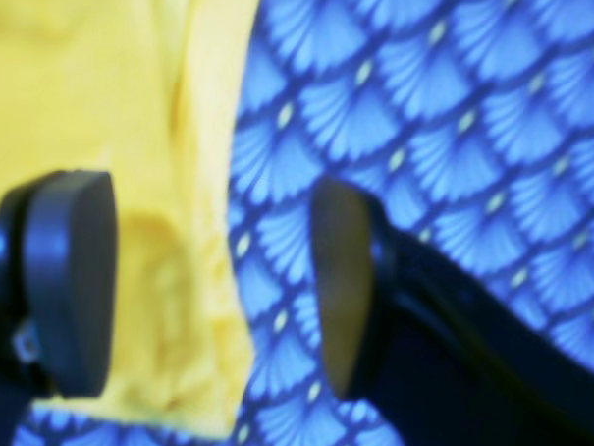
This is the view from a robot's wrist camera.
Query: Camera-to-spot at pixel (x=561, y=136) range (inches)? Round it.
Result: About 8 inches.
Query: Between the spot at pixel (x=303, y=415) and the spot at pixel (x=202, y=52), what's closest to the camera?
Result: The spot at pixel (x=202, y=52).
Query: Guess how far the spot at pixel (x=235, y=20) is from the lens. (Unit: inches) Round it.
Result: About 6 inches.
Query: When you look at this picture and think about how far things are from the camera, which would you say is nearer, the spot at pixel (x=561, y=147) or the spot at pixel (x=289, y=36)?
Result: The spot at pixel (x=289, y=36).
